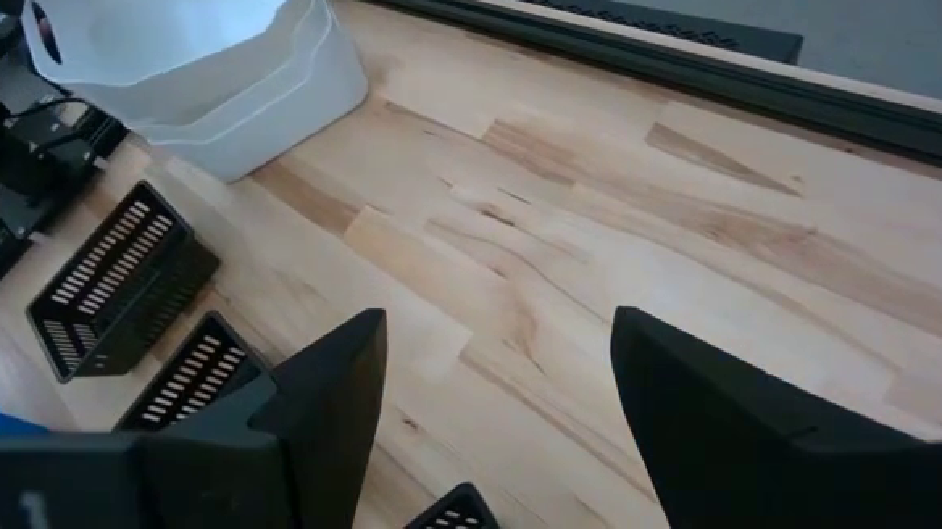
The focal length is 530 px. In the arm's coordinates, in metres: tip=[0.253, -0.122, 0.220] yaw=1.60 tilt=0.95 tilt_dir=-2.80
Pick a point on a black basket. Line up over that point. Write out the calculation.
Black basket: at (215, 365)
Where the gripper would land: (642, 466)
Gap right in the image ~ -0.291 m
Gap up in the image ~ 0.078 m
Image right, in the arm's axes = (cos(yaw), sin(yaw)) = (cos(1.60), sin(1.60)) = (-0.029, 1.000)
Image up, in the arm's axes = (-sin(yaw), cos(yaw)) = (-1.000, -0.029)
Move = gap right * image right + gap up * image up = -0.291 * (-0.029, 1.000) + 0.078 * (-1.000, -0.029) = (-0.070, -0.293) m
Goal = tip + move = (0.253, -0.122) + (-0.070, -0.293) = (0.183, -0.415) m
Distance to move = sqrt((-0.070)**2 + (-0.293)**2) = 0.301 m
Lined up already (within 0.02 m)? 0.301 >= 0.02, so no
